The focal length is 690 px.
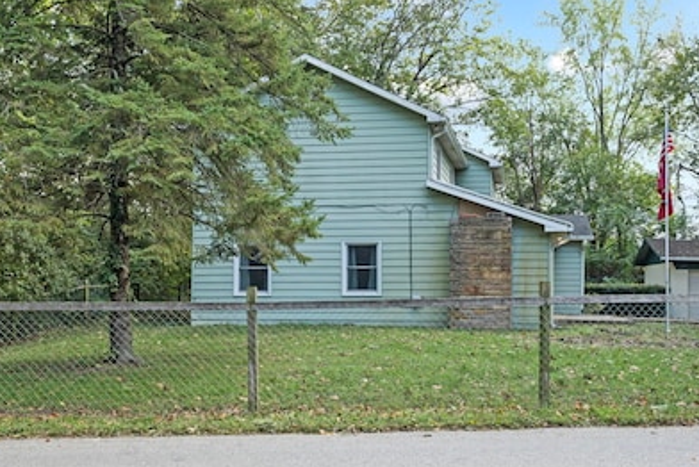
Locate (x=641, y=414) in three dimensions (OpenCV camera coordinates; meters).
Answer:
(2.82, 1.75, 6.61)

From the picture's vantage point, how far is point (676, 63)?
30984mm

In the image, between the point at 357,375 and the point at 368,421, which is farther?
the point at 357,375

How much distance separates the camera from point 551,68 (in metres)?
35.7

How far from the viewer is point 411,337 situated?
13916mm

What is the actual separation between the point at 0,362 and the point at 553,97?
29973 millimetres

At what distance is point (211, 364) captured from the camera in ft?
33.9

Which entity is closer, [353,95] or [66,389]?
[66,389]

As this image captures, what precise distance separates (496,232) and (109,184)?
911 centimetres

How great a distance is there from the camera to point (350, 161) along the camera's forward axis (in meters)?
16.9

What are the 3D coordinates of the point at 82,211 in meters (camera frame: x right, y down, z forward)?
(-3.58, -0.32, 9.81)

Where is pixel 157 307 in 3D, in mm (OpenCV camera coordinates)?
(-1926, 736, 7371)

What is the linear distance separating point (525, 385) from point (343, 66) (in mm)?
22644

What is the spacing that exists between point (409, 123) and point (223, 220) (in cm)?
783

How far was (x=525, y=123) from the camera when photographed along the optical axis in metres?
33.6

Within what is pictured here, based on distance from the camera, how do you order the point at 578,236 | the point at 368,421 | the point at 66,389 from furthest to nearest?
the point at 578,236, the point at 66,389, the point at 368,421

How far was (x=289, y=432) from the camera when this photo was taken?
21.6ft

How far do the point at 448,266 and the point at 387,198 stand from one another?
218cm

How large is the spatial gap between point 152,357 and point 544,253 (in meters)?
9.39

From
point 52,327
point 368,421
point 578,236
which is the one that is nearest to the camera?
point 368,421

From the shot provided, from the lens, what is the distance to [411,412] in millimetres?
7038

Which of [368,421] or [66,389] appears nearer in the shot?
[368,421]

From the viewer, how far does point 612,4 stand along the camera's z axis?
35.0 meters
